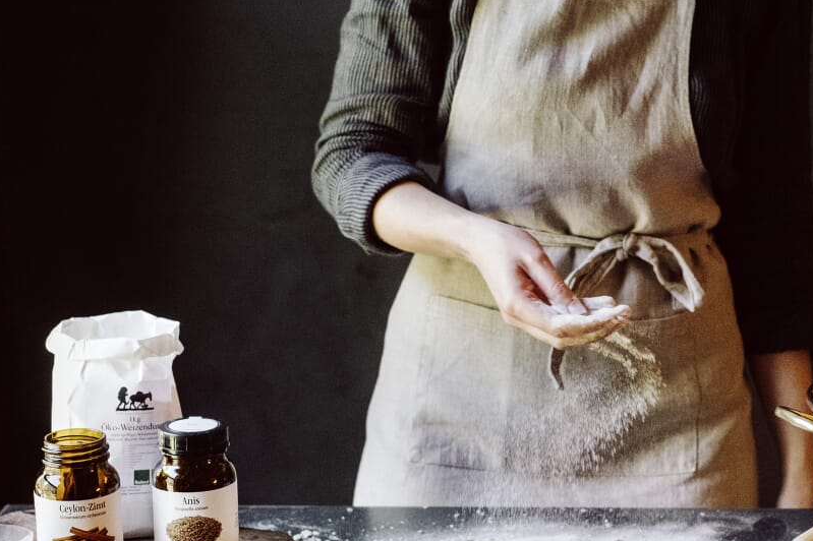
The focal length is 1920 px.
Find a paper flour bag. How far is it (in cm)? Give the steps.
Position in the image: (120, 395)
Edge pixels: (105, 315), (142, 537)
Apparent size = sqrt((142 - 105)^2 + (537 - 315)^2) = 225 px
Physical size: about 20.6 cm
Depth = focal length * physical size / apparent size = 1920 * 20.6 / 225 = 175.8 cm
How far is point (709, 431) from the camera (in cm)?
228.4
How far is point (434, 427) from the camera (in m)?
2.25
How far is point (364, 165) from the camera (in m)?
2.17
